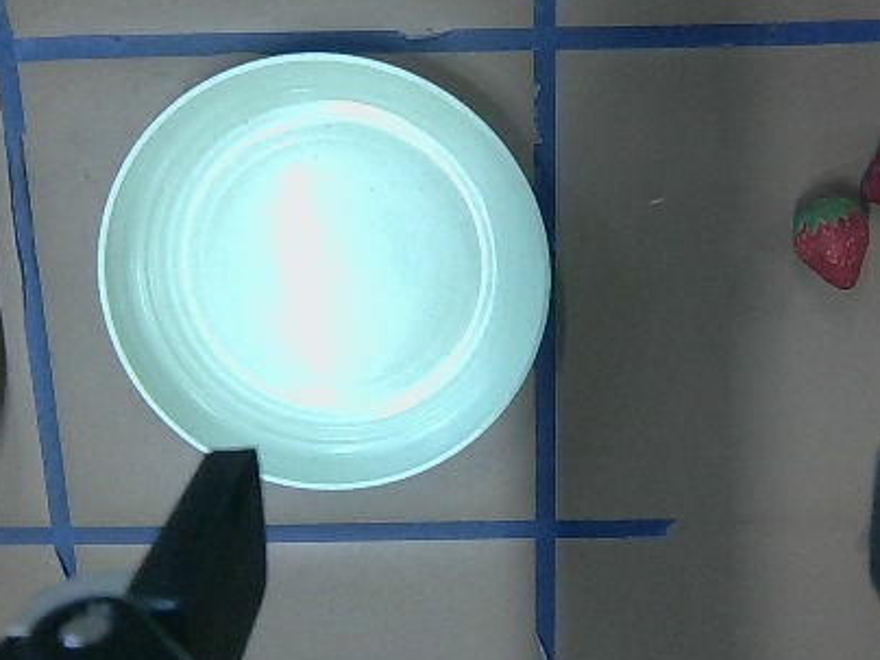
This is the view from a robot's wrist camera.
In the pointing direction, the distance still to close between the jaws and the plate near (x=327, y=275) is 30cm.
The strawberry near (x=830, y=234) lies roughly 31cm from the fingertips.
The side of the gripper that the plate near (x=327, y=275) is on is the left.
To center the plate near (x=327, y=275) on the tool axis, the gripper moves 9cm left and 5cm down.
